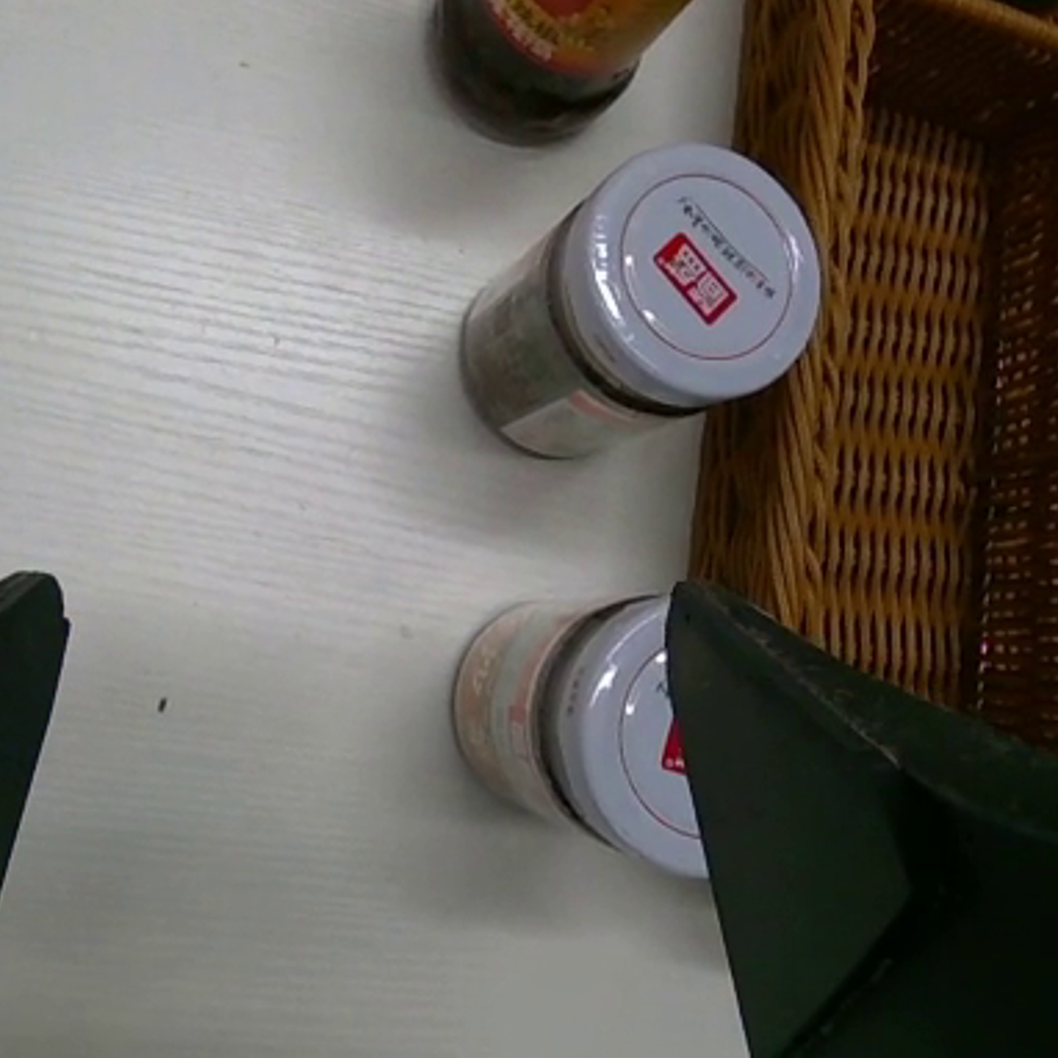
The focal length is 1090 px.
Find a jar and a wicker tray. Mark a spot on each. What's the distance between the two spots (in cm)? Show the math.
Jar: at (668, 303), depth ≈ 24.5 cm
Wicker tray: at (1017, 491), depth ≈ 34.3 cm
Gap in the image plane ≈ 14.3 cm
Depth gap = 34.3 − 24.5 = 9.8 cm
Straight-line distance = √(gap in the image plane² + depth gap²) = √(14.3² + 9.8²) = 17.3 cm
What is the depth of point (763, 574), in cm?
29.3
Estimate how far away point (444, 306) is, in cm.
33.3
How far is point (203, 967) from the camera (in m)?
0.293
